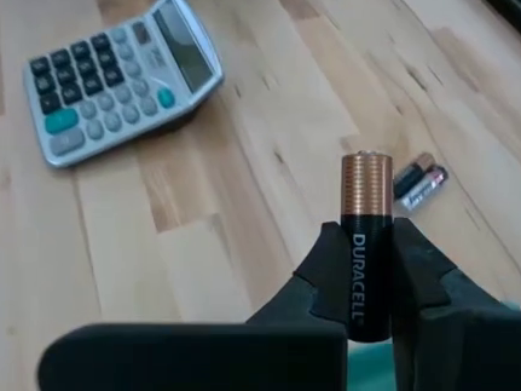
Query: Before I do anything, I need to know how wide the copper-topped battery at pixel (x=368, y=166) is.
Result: 1.3 cm
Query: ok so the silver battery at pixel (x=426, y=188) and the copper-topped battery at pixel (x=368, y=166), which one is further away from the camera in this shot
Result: The silver battery
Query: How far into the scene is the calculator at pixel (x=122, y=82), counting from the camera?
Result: 30.8 cm
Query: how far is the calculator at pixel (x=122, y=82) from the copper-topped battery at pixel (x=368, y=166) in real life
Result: 27.3 cm
